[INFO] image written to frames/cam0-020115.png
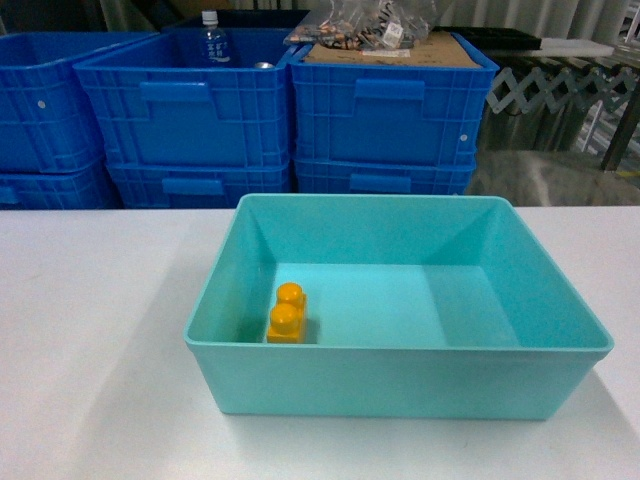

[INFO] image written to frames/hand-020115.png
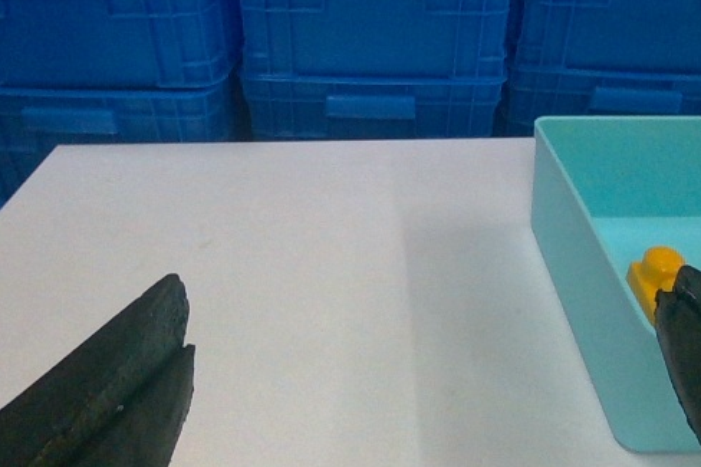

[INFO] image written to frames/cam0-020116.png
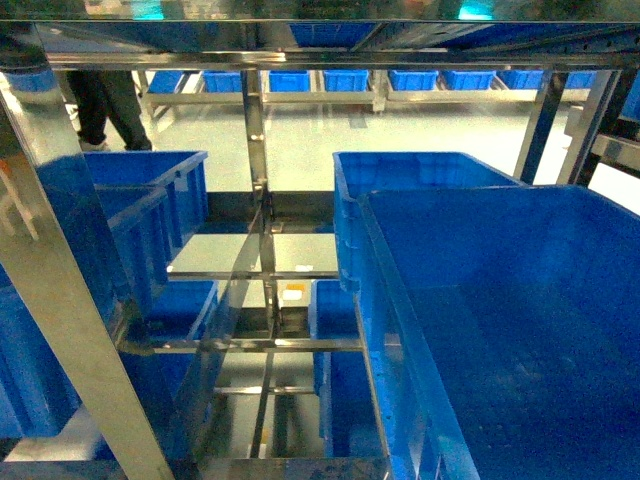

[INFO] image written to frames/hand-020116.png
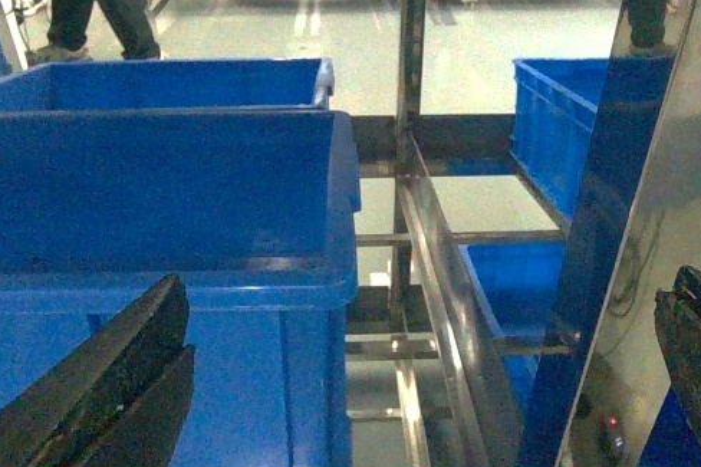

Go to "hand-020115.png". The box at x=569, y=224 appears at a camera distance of thirty-nine centimetres.
